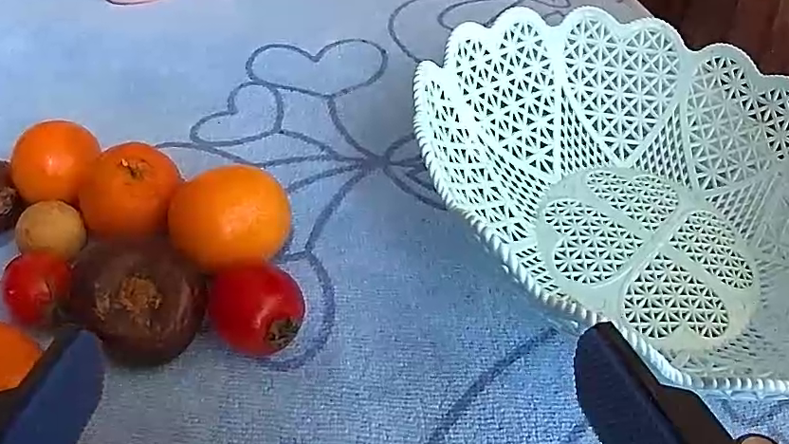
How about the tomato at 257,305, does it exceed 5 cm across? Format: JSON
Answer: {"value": false}
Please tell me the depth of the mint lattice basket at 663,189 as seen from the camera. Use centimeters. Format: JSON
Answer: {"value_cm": 24.1}
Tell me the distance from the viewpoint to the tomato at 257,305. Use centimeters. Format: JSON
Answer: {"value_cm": 16.5}
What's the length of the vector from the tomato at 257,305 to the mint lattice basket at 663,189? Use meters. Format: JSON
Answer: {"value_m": 0.193}
